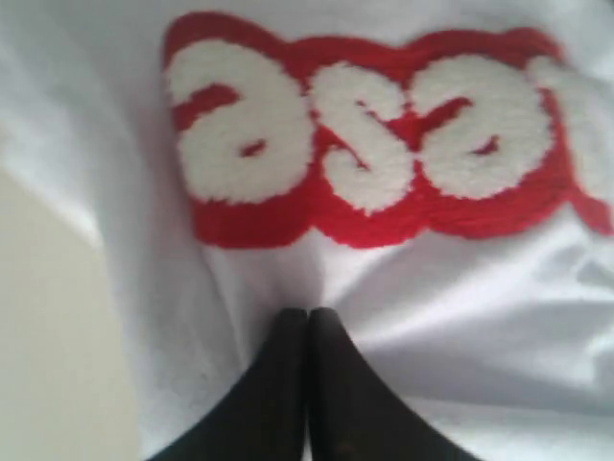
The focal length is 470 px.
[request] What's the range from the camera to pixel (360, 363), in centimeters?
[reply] 8.9 cm
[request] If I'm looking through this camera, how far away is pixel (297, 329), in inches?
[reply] 4.0 in
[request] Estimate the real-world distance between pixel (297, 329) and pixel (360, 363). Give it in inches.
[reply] 0.7 in
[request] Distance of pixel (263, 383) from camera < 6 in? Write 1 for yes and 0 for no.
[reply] 1
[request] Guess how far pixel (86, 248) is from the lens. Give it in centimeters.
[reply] 16.7 cm
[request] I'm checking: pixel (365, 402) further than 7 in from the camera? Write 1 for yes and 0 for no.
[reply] 0
